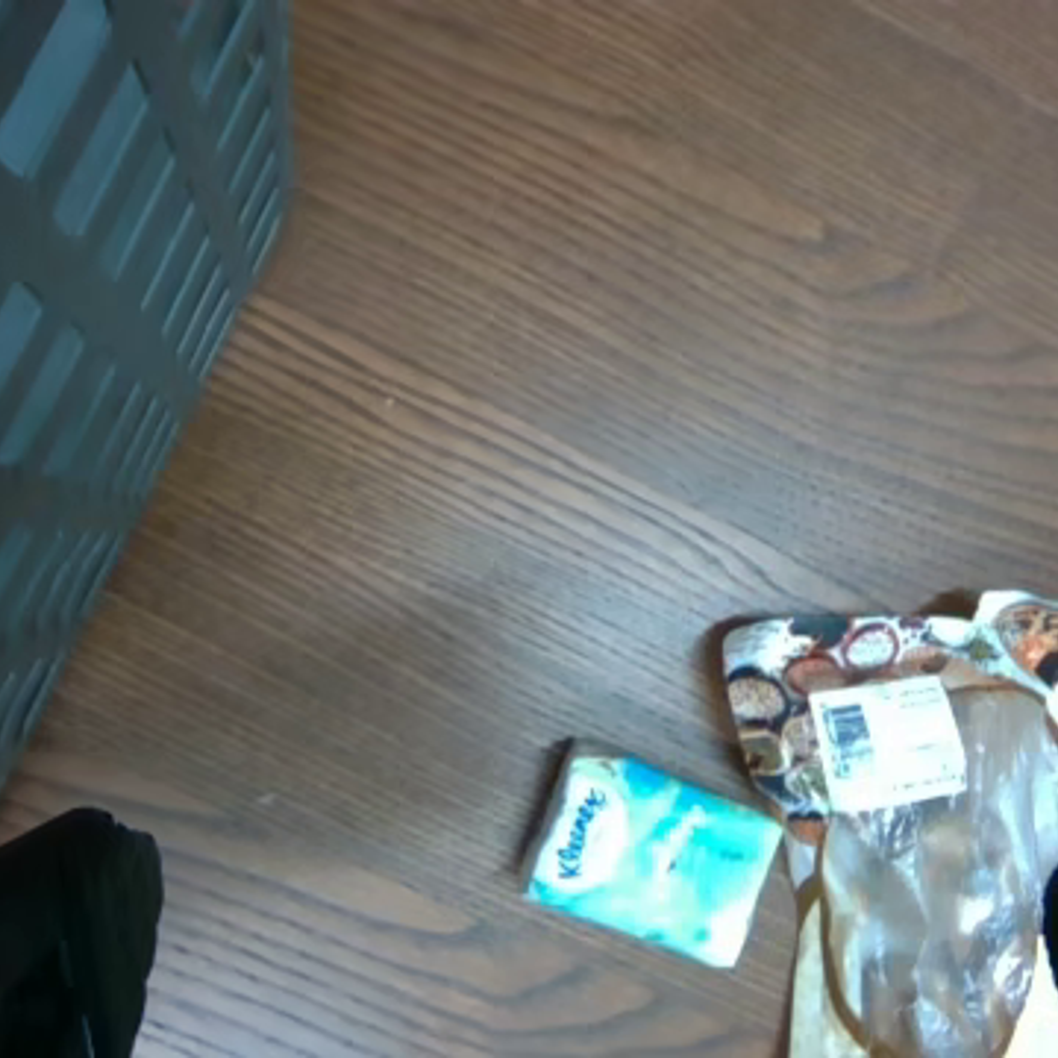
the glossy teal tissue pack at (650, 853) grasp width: 5.1 cm
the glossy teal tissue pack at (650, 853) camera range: 30.9 cm
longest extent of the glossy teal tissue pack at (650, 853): 7.7 cm
